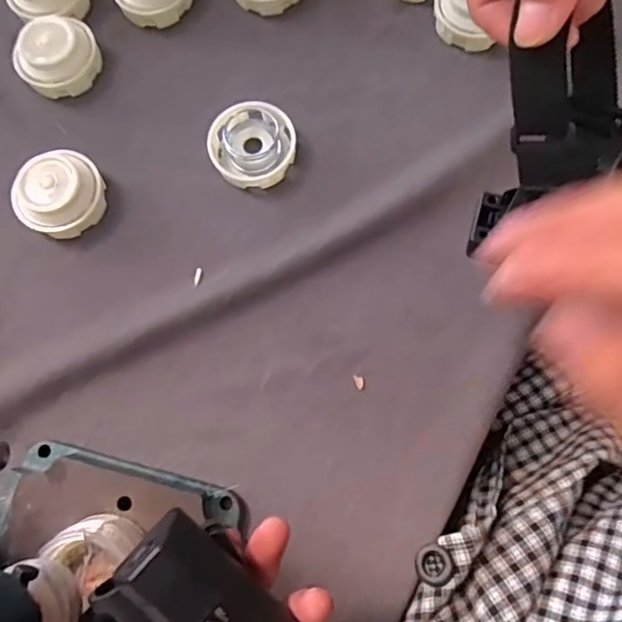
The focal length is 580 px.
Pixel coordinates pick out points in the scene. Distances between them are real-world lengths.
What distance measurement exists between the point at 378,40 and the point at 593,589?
41.0 cm

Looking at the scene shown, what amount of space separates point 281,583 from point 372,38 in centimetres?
40.1

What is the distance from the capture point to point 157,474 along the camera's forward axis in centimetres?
38.1

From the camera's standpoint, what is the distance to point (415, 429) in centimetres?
38.8

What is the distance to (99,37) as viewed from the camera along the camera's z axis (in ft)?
1.560

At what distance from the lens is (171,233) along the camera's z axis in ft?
1.407

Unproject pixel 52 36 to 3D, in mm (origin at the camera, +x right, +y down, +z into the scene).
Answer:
(-196, -209, 433)

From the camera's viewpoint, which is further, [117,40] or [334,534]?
[117,40]

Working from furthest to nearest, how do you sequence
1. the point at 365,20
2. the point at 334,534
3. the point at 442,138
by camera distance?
the point at 365,20
the point at 442,138
the point at 334,534

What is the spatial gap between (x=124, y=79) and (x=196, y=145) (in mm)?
90

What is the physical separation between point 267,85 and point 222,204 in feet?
0.354

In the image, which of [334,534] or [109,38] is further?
[109,38]

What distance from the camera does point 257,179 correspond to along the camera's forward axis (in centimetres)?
42.2

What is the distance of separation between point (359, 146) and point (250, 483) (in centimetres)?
25.3

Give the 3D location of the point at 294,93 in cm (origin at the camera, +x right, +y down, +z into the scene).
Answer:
(-1.3, -17.1, 45.1)

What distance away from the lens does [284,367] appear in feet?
1.307

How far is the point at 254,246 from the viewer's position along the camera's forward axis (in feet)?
1.365

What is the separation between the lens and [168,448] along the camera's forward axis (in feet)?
1.295

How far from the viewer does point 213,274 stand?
414 millimetres

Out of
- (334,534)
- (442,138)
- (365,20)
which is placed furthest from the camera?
(365,20)

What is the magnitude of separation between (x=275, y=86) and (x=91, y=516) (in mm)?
333

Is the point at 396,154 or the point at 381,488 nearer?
the point at 381,488

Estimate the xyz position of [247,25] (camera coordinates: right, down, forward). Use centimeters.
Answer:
(-5.2, -23.6, 47.1)
